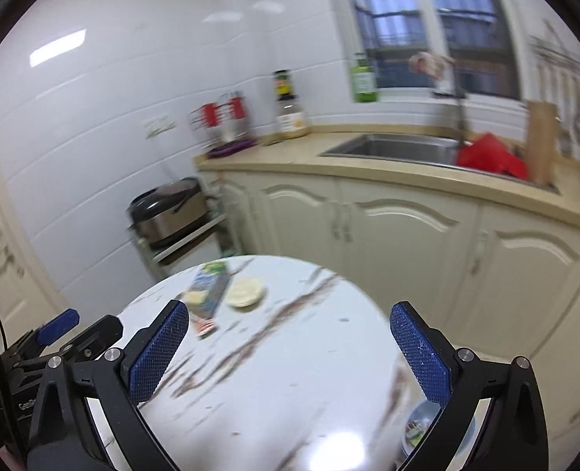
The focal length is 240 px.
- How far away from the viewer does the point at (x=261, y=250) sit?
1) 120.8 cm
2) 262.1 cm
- 1
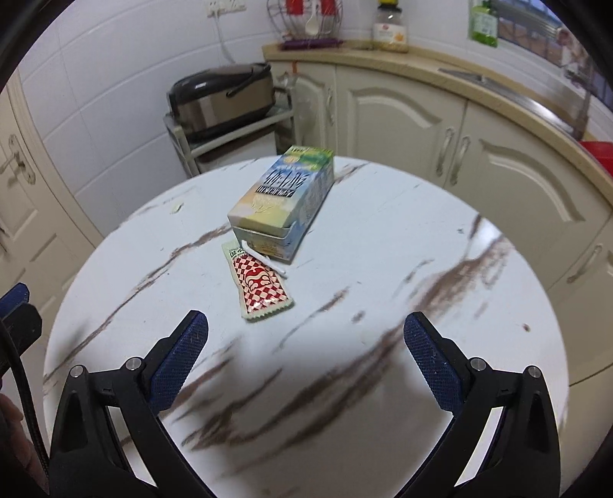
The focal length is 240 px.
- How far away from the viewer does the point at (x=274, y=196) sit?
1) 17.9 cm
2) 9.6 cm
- 1
